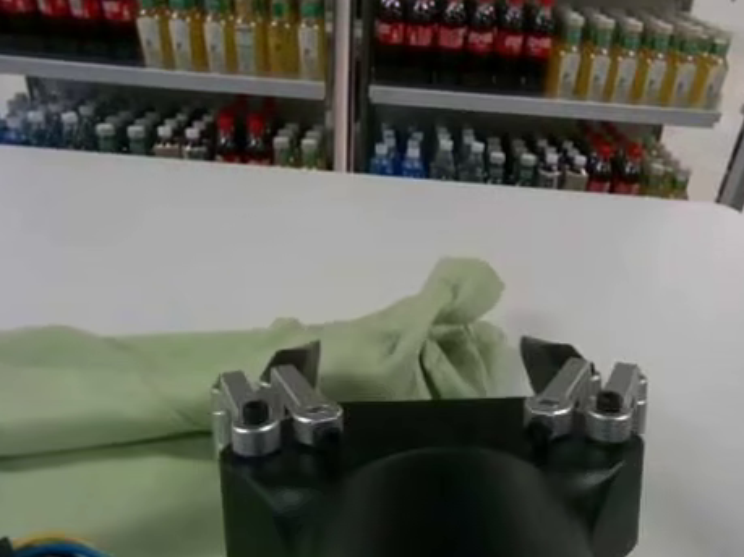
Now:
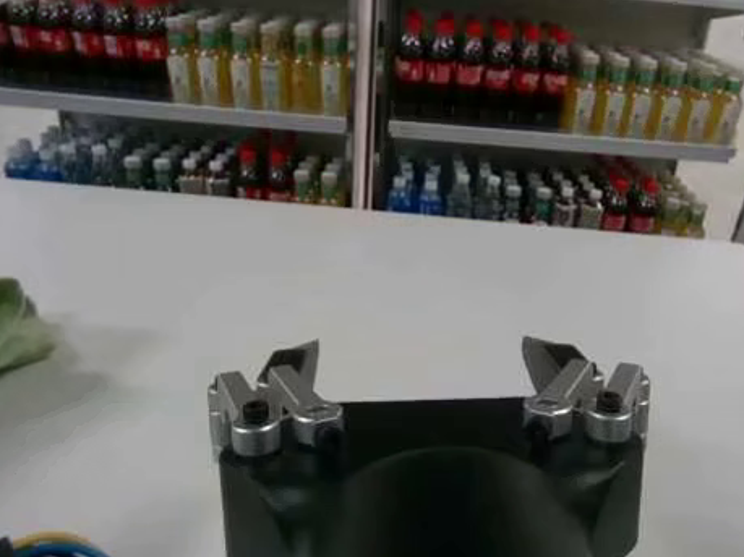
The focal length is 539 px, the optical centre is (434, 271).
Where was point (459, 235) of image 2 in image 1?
[436, 197]
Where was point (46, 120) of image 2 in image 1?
[12, 87]
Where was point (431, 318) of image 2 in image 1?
[406, 278]
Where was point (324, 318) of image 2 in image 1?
[295, 279]
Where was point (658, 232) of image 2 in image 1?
[643, 196]
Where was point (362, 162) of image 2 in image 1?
[343, 128]
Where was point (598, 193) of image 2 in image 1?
[583, 159]
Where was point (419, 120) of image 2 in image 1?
[400, 85]
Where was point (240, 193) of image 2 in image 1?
[219, 159]
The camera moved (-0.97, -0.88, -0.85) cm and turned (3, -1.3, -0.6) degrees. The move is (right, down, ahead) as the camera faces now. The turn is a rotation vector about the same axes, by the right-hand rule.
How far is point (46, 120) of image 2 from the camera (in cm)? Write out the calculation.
Match in image 1: (12, 87)
Lens distortion: small
Corrected for the turn = (12, 87) rotated by (-3, 1.3, 0.6) degrees = (40, 117)
Parallax in x = 40 − 46 = -6 px, too small to triangulate
Depth by eye ≈ 162.8 cm
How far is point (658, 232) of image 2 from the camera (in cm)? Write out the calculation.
Match in image 1: (643, 196)
Lens distortion: small
Corrected for the turn = (643, 196) rotated by (-3, 1.3, 0.6) degrees = (657, 226)
Parallax in y = 226 − 232 = -6 px, too small to triangulate
Depth by eye ≈ 145.6 cm
